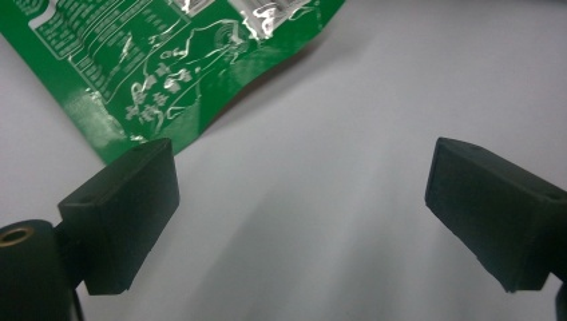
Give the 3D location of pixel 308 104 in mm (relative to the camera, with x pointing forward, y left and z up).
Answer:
(161, -14, 31)

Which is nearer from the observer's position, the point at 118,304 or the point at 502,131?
the point at 118,304

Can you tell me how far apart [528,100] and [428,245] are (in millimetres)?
110

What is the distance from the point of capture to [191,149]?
146 mm

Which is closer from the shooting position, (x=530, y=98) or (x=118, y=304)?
(x=118, y=304)

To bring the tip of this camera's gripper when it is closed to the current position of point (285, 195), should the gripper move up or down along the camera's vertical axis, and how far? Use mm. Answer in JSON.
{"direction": "down", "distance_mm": 20}

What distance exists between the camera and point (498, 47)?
0.18m

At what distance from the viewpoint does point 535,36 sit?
190 millimetres

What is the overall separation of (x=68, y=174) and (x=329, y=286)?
13.2 cm

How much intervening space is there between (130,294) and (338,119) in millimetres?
122

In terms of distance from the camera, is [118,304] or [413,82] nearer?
[118,304]

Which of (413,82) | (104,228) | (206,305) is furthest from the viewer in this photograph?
(413,82)

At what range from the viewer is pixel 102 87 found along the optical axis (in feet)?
0.52

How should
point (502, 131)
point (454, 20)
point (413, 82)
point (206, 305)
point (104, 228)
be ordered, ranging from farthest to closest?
point (454, 20) → point (413, 82) → point (502, 131) → point (206, 305) → point (104, 228)

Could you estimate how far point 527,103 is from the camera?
157 millimetres

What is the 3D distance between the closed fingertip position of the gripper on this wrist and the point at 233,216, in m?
0.04

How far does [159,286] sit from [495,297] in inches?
4.90

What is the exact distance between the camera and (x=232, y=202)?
0.13 m

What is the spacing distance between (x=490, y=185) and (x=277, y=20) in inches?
5.21

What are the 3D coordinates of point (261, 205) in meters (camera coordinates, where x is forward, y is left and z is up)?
(0.128, 0.010, -0.020)

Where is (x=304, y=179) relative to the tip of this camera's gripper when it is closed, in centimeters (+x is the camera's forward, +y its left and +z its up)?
(2.7, -0.5, -1.4)

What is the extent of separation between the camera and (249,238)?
120mm

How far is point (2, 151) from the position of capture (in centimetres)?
14.8

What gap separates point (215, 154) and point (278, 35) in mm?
75

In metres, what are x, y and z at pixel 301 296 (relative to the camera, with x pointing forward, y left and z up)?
(0.107, -0.007, -0.050)

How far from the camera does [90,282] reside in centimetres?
6.4

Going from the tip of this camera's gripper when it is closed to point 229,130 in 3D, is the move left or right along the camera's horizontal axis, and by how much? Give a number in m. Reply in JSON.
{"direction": "left", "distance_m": 0.033}
